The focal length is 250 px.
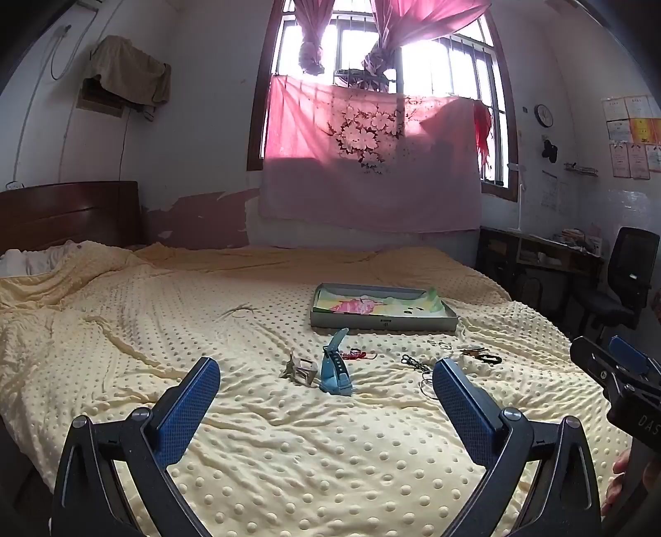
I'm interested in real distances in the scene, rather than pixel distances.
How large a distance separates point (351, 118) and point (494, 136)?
102.9cm

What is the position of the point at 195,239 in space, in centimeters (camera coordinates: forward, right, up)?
(150.3, -87.1, 31.9)

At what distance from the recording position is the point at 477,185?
1.275 meters

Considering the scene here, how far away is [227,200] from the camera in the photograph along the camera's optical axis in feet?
4.656

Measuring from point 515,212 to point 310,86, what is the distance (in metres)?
1.581

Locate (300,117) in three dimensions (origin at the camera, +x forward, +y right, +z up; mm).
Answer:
(1266, -155, 1013)

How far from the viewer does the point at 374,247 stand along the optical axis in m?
1.457

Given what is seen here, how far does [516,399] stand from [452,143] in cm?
149.5

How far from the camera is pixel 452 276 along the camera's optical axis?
3.055ft

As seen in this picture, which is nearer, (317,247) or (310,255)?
(310,255)

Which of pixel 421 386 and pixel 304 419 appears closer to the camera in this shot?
pixel 304 419

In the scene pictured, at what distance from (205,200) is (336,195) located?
831mm

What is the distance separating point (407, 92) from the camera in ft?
3.892

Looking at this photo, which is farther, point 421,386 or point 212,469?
point 421,386

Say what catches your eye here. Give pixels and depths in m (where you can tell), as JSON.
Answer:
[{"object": "red cord bracelet", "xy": [360, 353]}, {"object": "pink cloth", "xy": [372, 165], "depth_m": 1.319}, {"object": "wooden headboard", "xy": [70, 215]}, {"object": "shallow grey tray", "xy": [384, 321], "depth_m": 0.538}, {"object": "dark chain", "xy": [412, 363]}, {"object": "blue watch band", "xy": [336, 367]}]

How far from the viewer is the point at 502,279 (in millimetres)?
1152

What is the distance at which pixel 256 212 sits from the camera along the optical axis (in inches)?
56.63

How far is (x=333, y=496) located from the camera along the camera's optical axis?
0.584 ft
